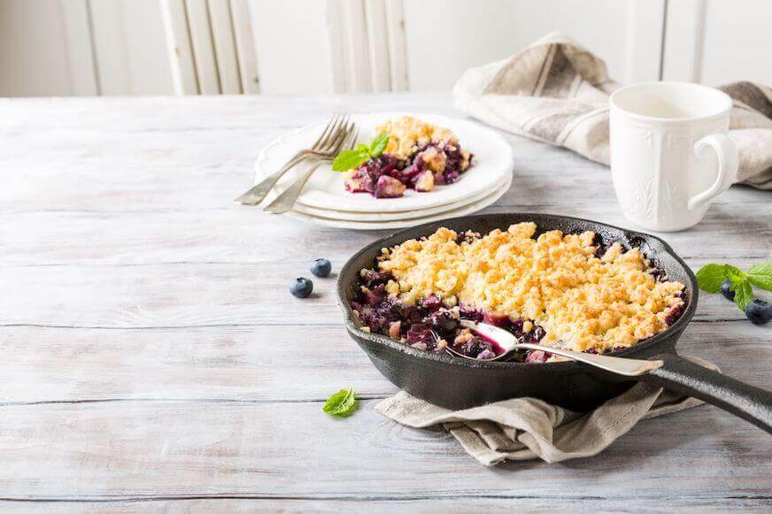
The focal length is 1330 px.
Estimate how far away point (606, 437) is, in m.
0.835
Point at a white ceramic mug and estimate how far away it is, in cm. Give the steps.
Position in the image: (669, 151)
Edge pixels: (666, 231), (673, 82)
Span in the image = √((673 − 666)² + (231 − 82)²) = 149 px
Real span ≈ 12.1 cm
Depth = focal length × real span ÷ span in the image = 1330 × 12.1 ÷ 149 = 108.0 cm
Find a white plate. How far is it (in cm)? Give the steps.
Position in the image: (342, 199)
Edge pixels: (257, 172), (512, 162)
Span in the image = √((512 − 257)² + (172 − 162)²) = 255 px
Real span ≈ 22.6 cm
Depth = focal length × real span ÷ span in the image = 1330 × 22.6 ÷ 255 = 117.9 cm
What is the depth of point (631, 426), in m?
0.843
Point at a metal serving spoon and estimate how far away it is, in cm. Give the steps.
Position in the image: (580, 356)
Edge pixels: (445, 348), (660, 367)
Span in the image = √((660 − 445)² + (367 − 348)²) = 216 px
Real span ≈ 13.1 cm
Depth = focal length × real span ÷ span in the image = 1330 × 13.1 ÷ 216 = 80.7 cm
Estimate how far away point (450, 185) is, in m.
1.158
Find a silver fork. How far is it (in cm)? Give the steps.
Position in the image: (294, 161)
Edge pixels: (243, 203), (347, 120)
Span in the image = √((347 − 243)² + (203 − 120)²) = 133 px
Real span ≈ 12.1 cm
Depth = focal length × real span ÷ span in the image = 1330 × 12.1 ÷ 133 = 121.0 cm
